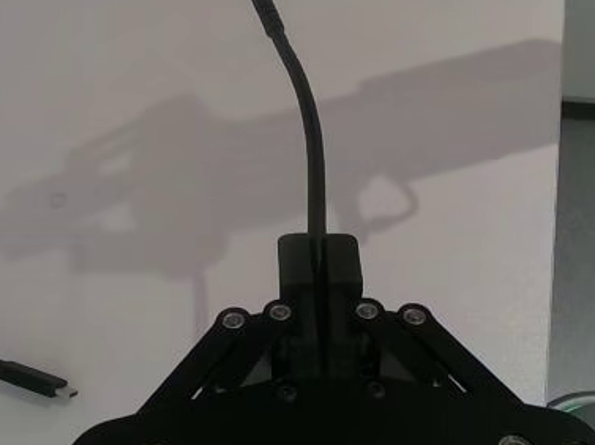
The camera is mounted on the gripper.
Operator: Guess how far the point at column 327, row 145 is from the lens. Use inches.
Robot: 12.3 in
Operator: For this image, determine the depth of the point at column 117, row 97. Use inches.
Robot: 13.4 in
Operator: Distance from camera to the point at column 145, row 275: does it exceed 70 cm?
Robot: nope
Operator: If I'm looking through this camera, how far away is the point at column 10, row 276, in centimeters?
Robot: 27.9 cm
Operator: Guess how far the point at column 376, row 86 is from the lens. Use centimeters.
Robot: 33.2 cm
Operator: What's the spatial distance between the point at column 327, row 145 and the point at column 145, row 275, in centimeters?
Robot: 10.9 cm
